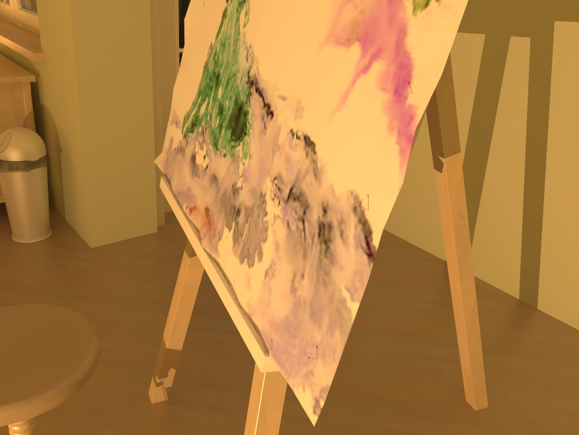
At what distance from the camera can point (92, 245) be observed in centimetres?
264

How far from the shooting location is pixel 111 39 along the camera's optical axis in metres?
2.33

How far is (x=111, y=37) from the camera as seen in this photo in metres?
2.33

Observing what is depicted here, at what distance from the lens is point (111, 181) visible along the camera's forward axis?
2.58m

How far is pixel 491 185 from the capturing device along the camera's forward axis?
2.46 metres

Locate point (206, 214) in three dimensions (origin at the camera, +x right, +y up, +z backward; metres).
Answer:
(-0.18, 0.01, -1.20)

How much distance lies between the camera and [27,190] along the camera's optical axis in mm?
2536

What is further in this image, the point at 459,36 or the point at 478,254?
the point at 478,254

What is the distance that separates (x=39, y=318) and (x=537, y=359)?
1.75 meters

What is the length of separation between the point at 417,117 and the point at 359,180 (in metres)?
0.13

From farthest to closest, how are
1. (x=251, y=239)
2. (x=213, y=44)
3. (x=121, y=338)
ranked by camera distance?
(x=121, y=338)
(x=213, y=44)
(x=251, y=239)

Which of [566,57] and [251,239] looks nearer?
[251,239]

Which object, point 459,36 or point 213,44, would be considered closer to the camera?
point 213,44

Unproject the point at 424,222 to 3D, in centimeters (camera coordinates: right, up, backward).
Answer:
(68, -2, -281)

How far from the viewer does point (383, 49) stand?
69 centimetres

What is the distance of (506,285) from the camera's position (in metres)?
2.51

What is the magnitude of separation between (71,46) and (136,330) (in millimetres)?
1187

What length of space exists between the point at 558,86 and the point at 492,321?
38.3 inches

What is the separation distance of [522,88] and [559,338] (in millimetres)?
1015

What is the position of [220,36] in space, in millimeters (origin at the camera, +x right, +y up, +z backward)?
(-154, 406, -1237)

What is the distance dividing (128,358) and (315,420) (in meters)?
1.36

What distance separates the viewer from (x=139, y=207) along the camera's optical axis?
2.72 meters

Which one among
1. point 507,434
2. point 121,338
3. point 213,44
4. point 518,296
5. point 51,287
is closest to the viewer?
point 213,44
